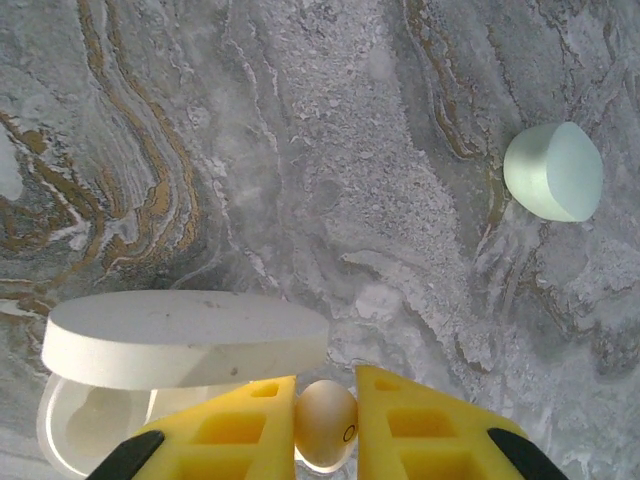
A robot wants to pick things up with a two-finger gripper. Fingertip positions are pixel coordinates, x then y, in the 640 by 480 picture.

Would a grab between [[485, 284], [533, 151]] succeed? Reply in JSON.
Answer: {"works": false, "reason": "finger_hits_object"}

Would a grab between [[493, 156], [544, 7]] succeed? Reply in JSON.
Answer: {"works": false, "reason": "slips"}

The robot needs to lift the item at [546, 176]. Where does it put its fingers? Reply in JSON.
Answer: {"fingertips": [[515, 230], [557, 120]]}

